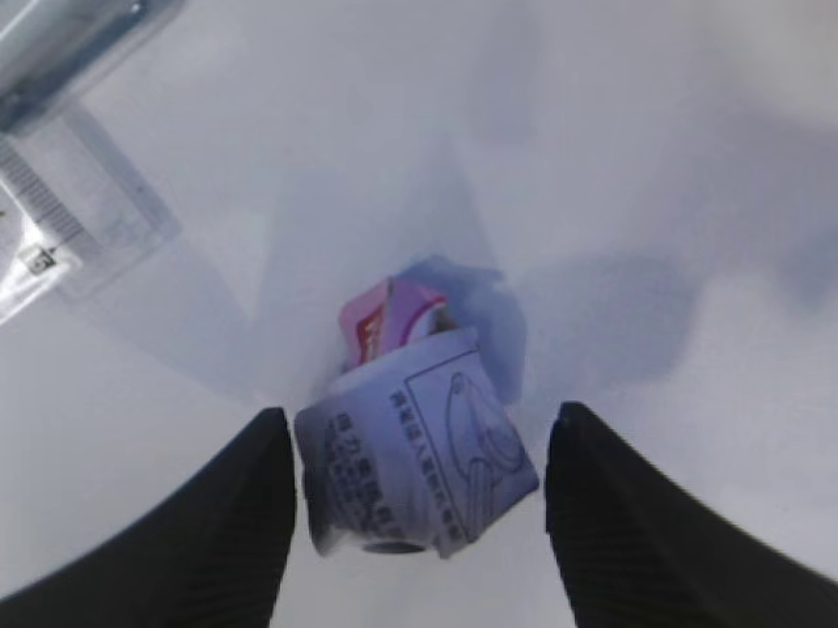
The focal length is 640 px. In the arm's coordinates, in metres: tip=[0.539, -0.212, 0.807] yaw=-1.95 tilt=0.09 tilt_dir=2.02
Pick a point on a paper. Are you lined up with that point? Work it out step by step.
Paper: at (417, 461)
Where the gripper would land: (415, 423)
Gap right in the picture ~ 0.001 m
Gap up in the picture ~ 0.007 m, ignoring height (the point only appears below the landing spot because of the viewpoint)
Picture right, in the arm's axes = (cos(yaw), sin(yaw)) = (cos(-1.95), sin(-1.95)) = (-0.370, -0.929)
Picture up, in the arm's axes = (-sin(yaw), cos(yaw)) = (0.929, -0.370)
Move = gap right * picture right + gap up * picture up = 0.001 * (-0.370, -0.929) + 0.007 * (0.929, -0.370) = (0.006, -0.004) m
Target = tip + move = (0.539, -0.212) + (0.006, -0.004) = (0.545, -0.216) m
Length of the move = sqrt(0.006**2 + (-0.004)**2) = 0.007 m
Lined up (within 0.02 m)? 0.007 < 0.02, so yes
